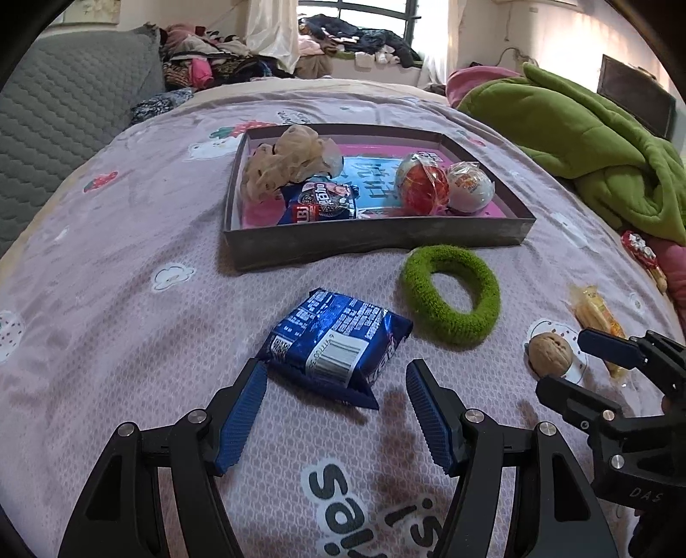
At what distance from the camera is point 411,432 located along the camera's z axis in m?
0.114

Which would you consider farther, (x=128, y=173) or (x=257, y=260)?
(x=128, y=173)

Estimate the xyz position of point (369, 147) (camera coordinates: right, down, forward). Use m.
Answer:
(0.042, -0.205, 0.328)

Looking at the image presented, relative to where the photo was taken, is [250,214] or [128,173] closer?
[250,214]

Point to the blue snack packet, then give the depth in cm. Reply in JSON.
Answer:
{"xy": [339, 341], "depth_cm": 12.5}

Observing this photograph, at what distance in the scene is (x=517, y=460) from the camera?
5.8cm

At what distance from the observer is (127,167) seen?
0.957 feet

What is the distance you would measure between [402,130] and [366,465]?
0.407 metres

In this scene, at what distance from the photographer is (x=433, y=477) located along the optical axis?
9.7 centimetres

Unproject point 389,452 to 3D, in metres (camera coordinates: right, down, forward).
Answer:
(0.024, 0.074, 0.107)

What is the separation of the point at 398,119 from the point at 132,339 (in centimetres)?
56.3

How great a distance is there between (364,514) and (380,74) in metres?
3.016

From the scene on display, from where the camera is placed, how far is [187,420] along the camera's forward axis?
0.227ft

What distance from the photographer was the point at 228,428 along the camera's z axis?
2.87 inches

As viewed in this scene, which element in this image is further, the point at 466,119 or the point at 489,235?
the point at 466,119

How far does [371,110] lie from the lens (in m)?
0.487

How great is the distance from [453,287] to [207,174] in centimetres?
28.5

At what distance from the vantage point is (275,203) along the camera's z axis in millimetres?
208
